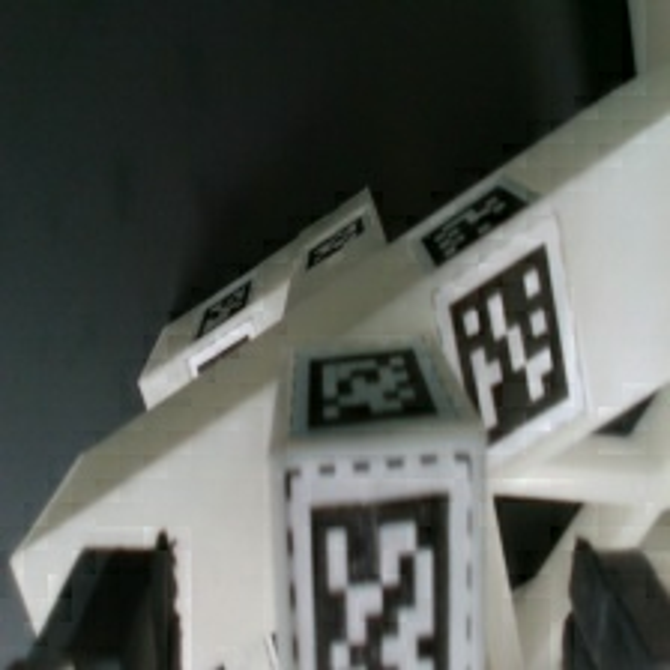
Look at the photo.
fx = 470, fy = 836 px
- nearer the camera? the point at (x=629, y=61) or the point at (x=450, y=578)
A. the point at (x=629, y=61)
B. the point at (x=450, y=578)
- B
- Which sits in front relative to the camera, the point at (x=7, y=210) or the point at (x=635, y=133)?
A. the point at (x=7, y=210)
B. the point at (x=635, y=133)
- B
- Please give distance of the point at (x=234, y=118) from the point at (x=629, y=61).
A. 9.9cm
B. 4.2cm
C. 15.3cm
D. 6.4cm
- C
